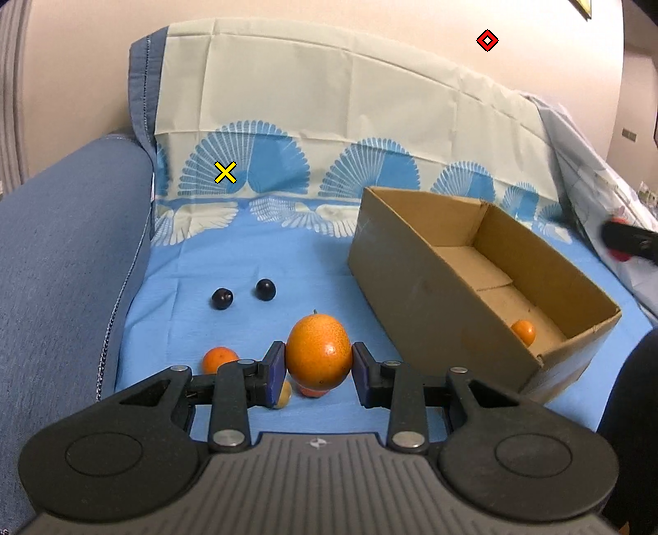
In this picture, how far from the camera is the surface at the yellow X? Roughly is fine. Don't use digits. fifty-seven centimetres
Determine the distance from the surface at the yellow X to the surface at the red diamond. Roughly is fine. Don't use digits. one hundred one centimetres
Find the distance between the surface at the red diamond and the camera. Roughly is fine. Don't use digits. seventy-one centimetres
